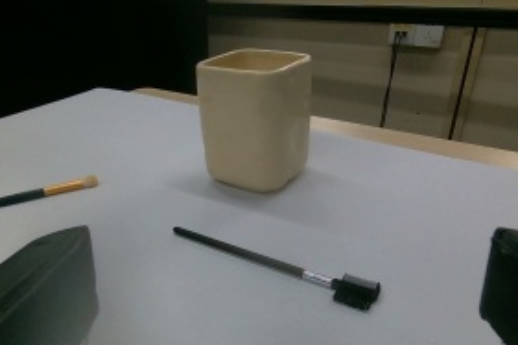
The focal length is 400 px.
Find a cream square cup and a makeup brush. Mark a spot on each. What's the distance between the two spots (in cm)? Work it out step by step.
Cream square cup: pixel (253, 80), depth: about 30.7 cm
Makeup brush: pixel (87, 181), depth: about 39.1 cm
Offset in the image plane: about 17.7 cm
Depth offset = 39.1 - 30.7 = 8.4 cm
Straight-line distance = sqrt(offset in the image plane^2 + depth offset^2) = sqrt(17.7^2 + 8.4^2) = 19.6 cm
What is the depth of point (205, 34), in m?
1.412
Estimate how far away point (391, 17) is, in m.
1.067
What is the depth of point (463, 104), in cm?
137.4
